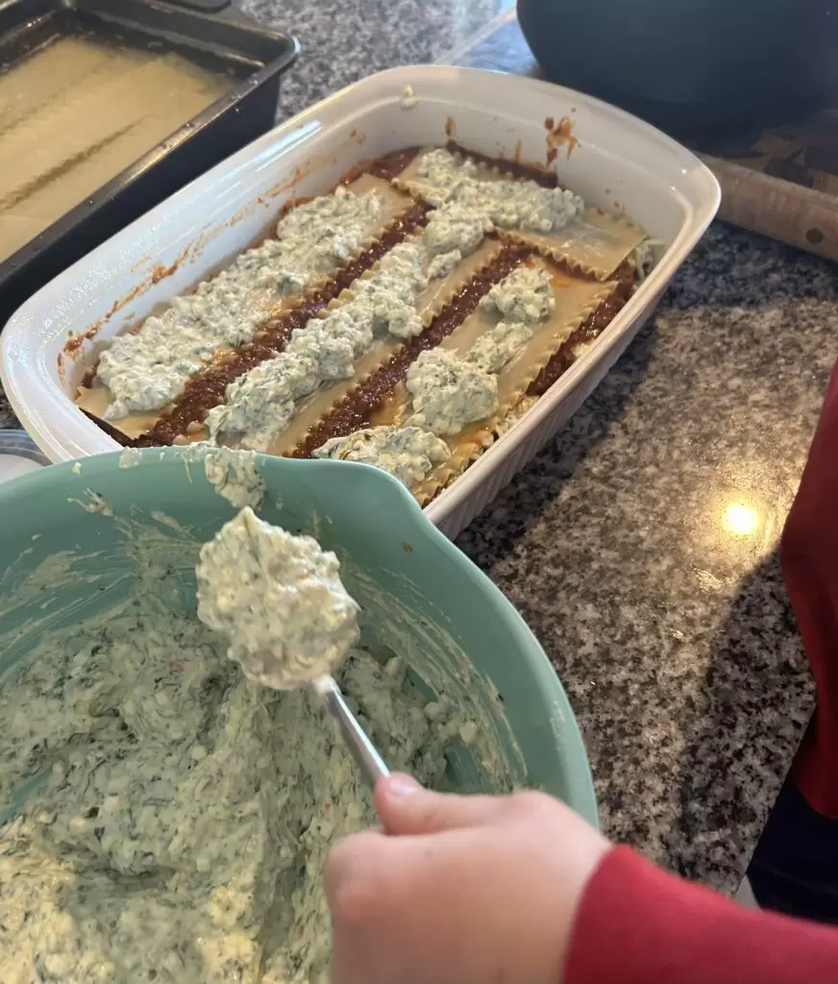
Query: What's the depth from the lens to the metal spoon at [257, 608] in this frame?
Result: That's 17.9 inches.
